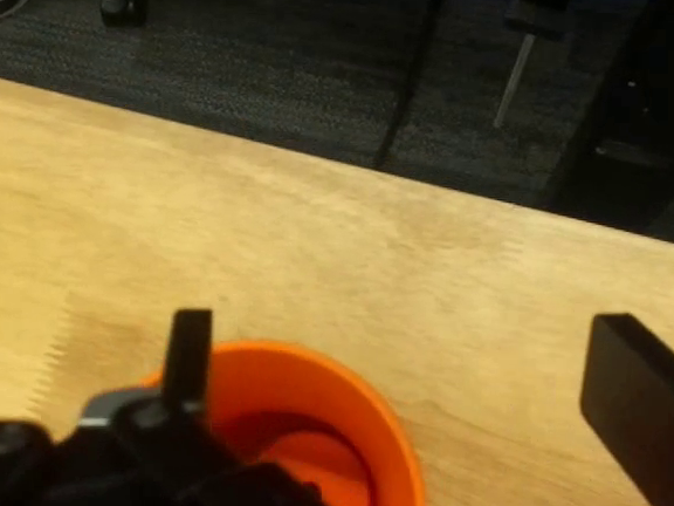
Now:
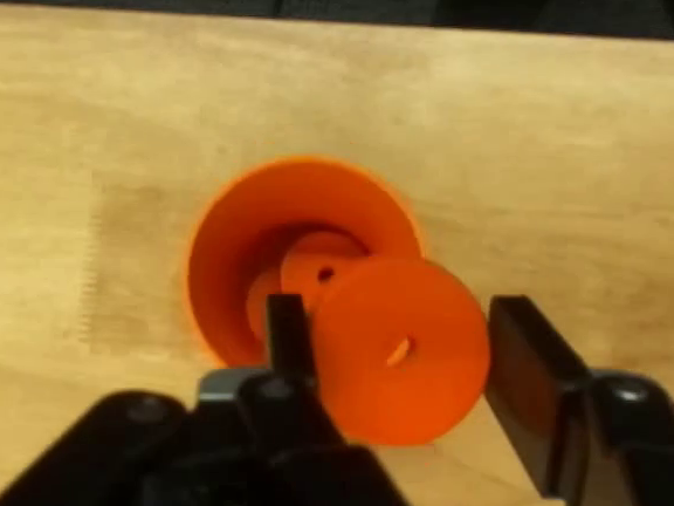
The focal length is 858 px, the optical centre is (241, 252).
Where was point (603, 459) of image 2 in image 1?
on the gripper
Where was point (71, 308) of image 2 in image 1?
hidden
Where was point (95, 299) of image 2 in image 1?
hidden
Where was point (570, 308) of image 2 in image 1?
out of view
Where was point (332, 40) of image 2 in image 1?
[386, 194]
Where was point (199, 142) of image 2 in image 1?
[199, 283]
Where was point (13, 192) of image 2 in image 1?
out of view
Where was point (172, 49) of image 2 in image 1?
[194, 168]
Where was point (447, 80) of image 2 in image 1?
[520, 270]
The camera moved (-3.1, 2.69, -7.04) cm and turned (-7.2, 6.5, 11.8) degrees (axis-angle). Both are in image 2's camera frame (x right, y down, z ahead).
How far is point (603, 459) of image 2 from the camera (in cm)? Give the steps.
In image 1: it moves with the camera, so can't triangulate
Depth ~ 10.9 cm
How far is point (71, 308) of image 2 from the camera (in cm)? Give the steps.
In image 1: hidden, so can't triangulate
Depth ~ 35.6 cm
